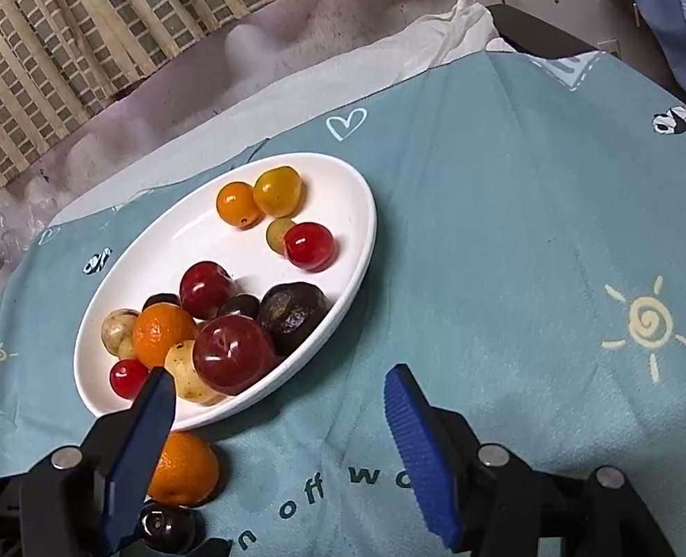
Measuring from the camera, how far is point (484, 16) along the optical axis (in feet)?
1.408

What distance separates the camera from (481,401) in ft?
0.570

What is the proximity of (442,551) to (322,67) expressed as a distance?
1.910 feet

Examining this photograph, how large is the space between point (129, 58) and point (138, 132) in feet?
1.040

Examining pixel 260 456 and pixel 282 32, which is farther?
pixel 282 32

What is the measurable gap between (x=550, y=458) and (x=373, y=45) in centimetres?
54.6

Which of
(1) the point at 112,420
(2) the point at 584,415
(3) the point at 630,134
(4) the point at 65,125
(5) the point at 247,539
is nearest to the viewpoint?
(1) the point at 112,420

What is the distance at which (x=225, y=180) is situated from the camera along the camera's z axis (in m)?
0.378

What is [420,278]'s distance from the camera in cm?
23.7

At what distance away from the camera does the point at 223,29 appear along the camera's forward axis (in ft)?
2.987

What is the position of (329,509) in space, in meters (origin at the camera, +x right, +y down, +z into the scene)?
(-0.003, 0.104, 0.170)

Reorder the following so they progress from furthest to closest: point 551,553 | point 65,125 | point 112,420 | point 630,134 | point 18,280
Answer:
point 65,125 → point 18,280 → point 630,134 → point 551,553 → point 112,420

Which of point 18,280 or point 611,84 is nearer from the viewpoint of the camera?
point 611,84

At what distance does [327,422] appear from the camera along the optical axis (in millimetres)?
202

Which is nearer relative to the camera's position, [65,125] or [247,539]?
[247,539]

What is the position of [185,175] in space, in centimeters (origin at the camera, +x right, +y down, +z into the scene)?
(-21.0, -13.9, 53.0)

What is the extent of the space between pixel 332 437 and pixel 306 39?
1024mm

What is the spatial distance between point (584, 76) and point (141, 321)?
16.09 inches

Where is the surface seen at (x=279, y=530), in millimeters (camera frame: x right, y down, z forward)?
(-26, 119, 173)

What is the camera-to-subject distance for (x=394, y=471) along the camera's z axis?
172mm

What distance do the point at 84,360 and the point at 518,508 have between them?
0.315m

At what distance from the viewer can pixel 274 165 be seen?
14.13 inches

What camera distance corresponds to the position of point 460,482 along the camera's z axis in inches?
2.91
